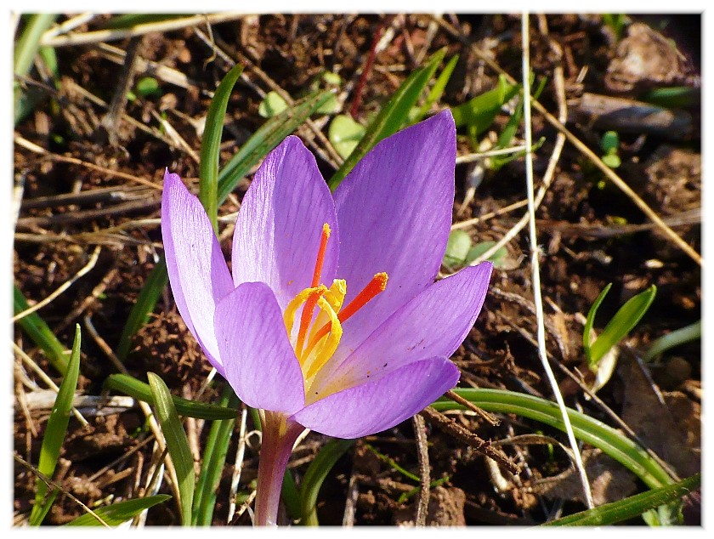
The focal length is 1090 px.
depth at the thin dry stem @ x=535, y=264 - 18 cm
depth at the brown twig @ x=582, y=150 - 21 cm
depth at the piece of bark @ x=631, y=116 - 22 cm
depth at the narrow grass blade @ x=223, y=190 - 17 cm
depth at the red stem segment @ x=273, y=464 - 14 cm
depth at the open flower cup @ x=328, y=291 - 15 cm
